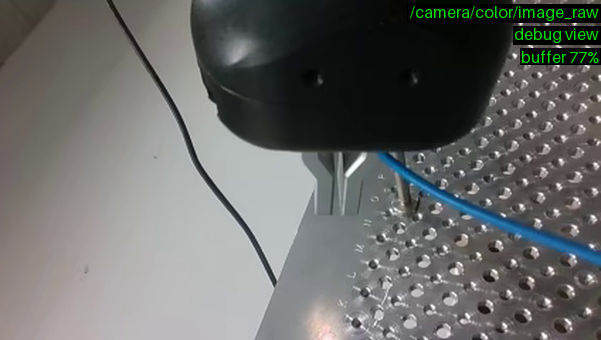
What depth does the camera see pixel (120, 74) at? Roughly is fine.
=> Around 1.70 m.
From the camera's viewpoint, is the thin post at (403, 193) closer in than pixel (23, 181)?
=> yes
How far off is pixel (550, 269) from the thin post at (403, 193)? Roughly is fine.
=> Roughly 0.10 m.
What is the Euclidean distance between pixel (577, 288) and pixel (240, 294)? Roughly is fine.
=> Roughly 0.87 m.
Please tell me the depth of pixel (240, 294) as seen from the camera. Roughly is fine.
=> 1.03 m from the camera.
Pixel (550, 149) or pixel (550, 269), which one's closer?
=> Pixel (550, 269) is closer to the camera.
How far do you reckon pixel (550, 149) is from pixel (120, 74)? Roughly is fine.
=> I'd say 1.72 m.
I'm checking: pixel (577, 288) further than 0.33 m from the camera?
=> no
